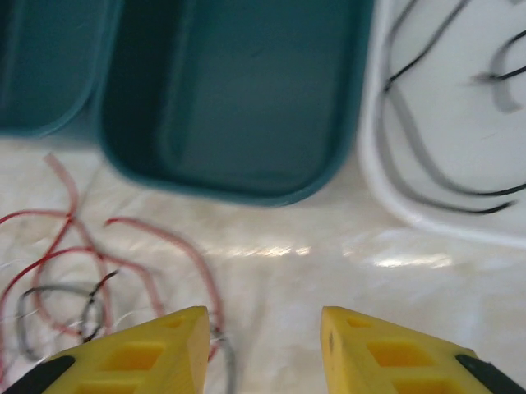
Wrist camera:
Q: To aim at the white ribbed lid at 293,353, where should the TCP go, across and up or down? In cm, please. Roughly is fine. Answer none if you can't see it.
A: none
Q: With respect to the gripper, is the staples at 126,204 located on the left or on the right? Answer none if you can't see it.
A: none
Q: Which direction, left or right, aligns the end effector with the white tray at 386,190? Answer none if you can't see it.
A: right
